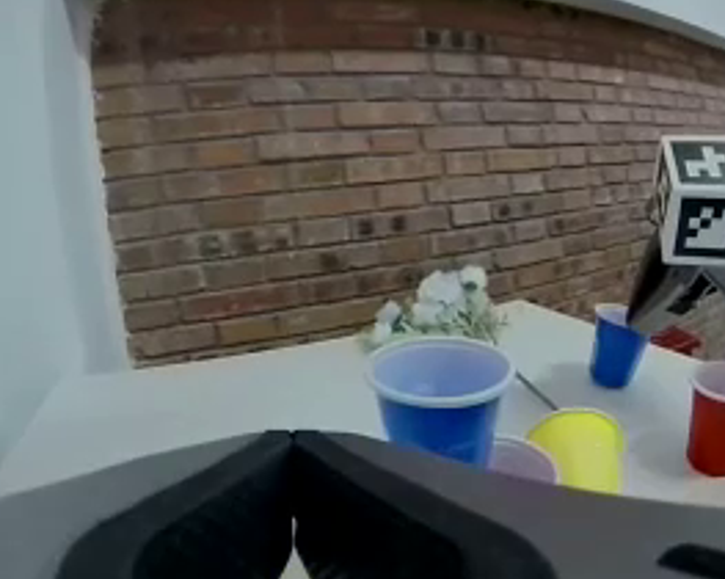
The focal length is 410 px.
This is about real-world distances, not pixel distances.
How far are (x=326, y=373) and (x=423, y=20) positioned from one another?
0.795m

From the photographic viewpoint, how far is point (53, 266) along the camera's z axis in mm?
484

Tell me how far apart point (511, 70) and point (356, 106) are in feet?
1.461

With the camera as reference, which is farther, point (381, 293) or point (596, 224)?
point (596, 224)

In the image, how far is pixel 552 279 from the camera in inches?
43.86

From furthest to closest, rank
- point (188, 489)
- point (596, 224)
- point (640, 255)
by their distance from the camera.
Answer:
1. point (640, 255)
2. point (596, 224)
3. point (188, 489)

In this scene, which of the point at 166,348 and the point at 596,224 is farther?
the point at 596,224

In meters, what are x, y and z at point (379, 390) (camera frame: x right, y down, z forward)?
(0.008, 0.046, 0.190)

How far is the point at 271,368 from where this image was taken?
0.569 metres

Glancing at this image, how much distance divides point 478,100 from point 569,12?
0.465 m

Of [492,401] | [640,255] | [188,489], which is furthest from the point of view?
[640,255]

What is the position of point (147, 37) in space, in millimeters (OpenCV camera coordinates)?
(-395, -474, 624)

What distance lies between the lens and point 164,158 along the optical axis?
0.687 meters

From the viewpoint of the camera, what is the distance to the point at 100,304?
0.632 m

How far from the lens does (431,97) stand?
34.59 inches

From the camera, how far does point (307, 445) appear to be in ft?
0.335

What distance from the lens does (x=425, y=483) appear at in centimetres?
8.6

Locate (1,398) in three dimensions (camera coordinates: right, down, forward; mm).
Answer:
(-528, 184, 482)

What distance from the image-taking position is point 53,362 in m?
0.508

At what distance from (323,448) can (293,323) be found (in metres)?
0.762

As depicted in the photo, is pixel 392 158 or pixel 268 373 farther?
pixel 392 158

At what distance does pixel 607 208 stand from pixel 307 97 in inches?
36.90

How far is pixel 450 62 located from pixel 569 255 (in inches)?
24.07
